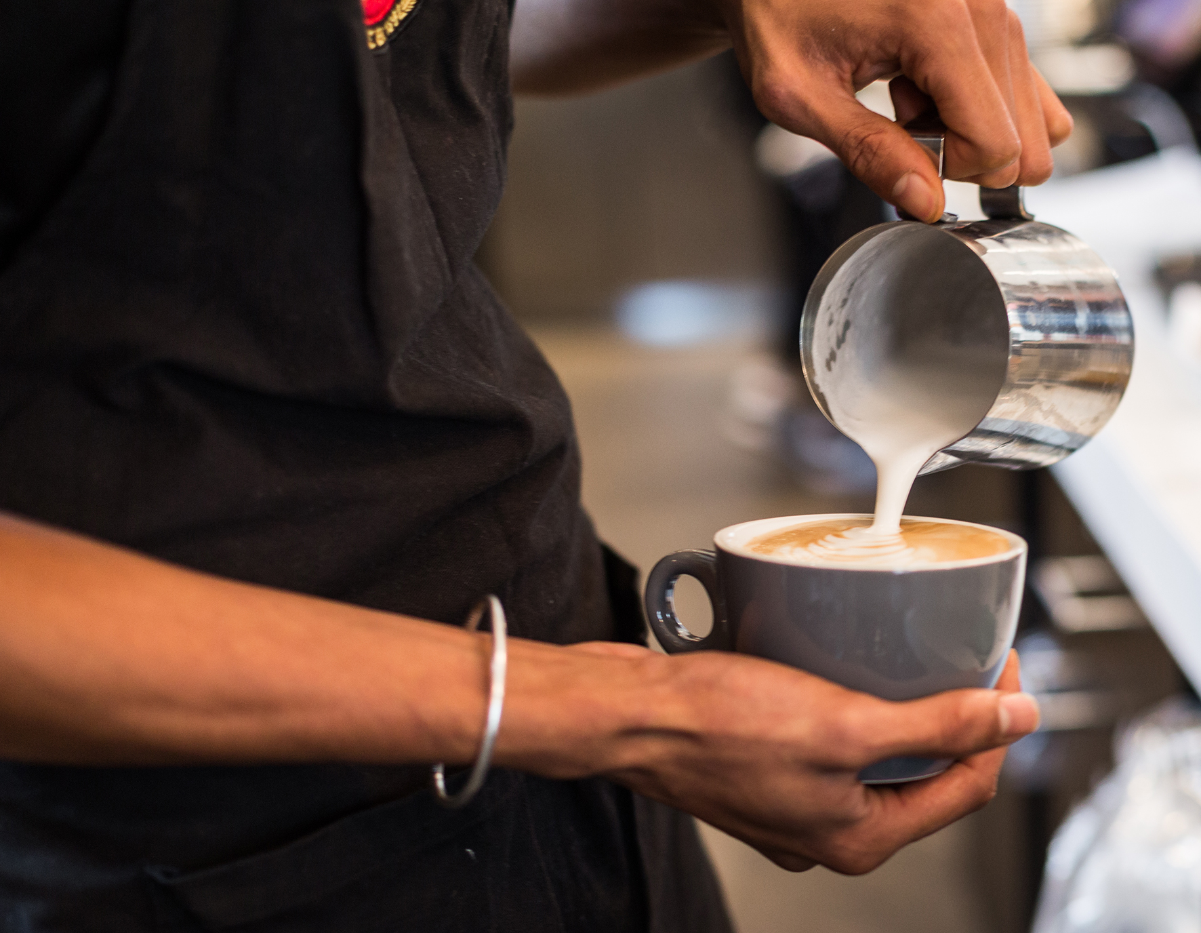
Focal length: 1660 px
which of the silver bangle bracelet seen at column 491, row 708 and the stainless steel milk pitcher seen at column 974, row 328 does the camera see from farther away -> stainless steel milk pitcher
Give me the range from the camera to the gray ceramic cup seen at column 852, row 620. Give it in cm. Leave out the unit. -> 51.4
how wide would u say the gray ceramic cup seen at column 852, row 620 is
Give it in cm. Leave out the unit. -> 8.1
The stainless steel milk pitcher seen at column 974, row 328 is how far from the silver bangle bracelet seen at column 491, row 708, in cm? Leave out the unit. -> 26.1
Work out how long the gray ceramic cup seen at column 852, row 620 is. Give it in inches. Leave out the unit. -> 4.5
